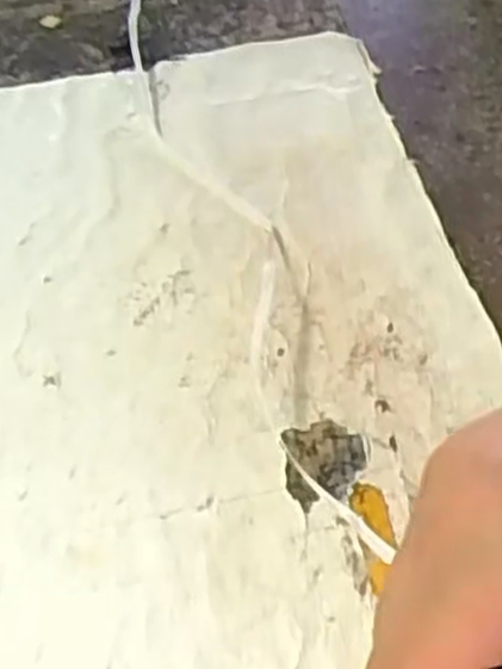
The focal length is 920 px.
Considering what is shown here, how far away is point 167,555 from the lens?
0.265 metres

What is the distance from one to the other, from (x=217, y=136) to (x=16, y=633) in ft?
0.697

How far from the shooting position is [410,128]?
155.4 centimetres

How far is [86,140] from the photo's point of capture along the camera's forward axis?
0.387 meters

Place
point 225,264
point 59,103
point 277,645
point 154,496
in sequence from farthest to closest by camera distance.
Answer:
point 59,103, point 225,264, point 154,496, point 277,645

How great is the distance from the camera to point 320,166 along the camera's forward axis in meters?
0.363

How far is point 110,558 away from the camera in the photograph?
26.7cm

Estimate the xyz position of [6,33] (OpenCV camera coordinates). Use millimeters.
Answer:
(-117, -144, 440)

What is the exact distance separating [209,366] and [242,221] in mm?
69

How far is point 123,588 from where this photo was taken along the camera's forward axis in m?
0.261

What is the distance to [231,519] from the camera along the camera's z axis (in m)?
0.270

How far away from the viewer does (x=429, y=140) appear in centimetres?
151.7

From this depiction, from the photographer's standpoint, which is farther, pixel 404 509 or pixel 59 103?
pixel 59 103

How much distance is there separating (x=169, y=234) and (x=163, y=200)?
0.018 m

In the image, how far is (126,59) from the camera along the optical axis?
0.414m

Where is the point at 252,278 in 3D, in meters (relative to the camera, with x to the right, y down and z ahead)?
(0.001, -0.020, 0.329)

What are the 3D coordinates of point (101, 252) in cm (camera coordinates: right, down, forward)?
(-5.5, -3.1, 34.1)

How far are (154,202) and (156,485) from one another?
12.4cm

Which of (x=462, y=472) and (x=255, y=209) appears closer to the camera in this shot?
(x=462, y=472)

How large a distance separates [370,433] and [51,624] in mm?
107

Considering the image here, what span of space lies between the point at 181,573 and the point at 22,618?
0.147 feet

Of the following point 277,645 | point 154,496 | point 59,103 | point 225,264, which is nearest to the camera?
point 277,645

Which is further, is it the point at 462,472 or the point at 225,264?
the point at 225,264
